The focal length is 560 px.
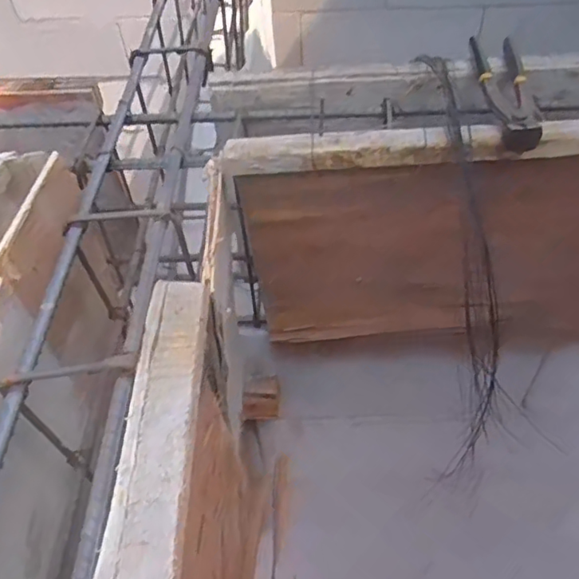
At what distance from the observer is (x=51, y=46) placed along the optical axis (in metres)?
2.09

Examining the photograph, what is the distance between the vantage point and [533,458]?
0.99 metres

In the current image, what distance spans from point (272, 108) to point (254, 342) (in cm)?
28.4

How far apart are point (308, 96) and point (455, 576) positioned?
1648 mm

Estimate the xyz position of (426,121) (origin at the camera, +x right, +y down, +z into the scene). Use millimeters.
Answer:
(141, -172, 578)

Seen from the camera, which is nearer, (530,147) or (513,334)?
(530,147)

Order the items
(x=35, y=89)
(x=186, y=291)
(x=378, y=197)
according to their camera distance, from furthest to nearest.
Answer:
(x=35, y=89)
(x=378, y=197)
(x=186, y=291)

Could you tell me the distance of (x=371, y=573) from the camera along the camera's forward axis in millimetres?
1723

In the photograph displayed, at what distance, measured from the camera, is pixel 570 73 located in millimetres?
573

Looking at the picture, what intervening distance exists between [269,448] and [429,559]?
1.00 metres

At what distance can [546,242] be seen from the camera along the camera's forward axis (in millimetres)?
589

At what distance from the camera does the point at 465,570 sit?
163.9 centimetres

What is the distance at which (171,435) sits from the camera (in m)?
0.30

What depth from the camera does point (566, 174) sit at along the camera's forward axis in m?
0.50

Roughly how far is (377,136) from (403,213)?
107 mm

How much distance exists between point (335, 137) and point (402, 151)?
6.0cm

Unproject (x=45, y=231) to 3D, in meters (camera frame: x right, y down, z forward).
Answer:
(-0.196, -0.046, 0.463)

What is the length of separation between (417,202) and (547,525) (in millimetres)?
1079

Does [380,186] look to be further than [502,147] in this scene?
Yes

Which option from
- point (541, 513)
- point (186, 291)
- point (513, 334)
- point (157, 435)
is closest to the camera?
point (157, 435)

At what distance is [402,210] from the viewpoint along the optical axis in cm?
56.7

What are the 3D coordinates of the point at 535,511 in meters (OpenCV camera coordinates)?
(0.556, 0.501, 1.210)

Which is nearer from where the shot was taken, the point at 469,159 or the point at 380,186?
the point at 469,159
